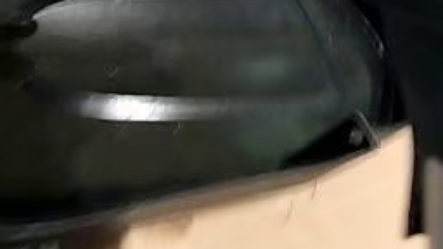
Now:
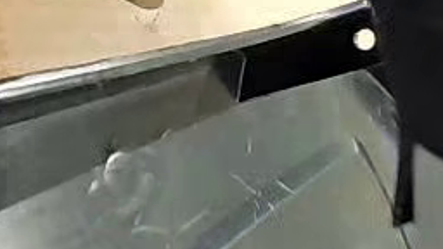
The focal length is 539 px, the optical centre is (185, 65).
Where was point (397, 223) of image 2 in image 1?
on the gripper
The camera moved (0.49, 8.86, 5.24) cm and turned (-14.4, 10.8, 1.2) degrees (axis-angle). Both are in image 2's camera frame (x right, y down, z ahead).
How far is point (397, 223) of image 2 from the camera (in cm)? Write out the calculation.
In image 1: it moves with the camera, so can't triangulate
Depth by eye ≈ 8.2 cm
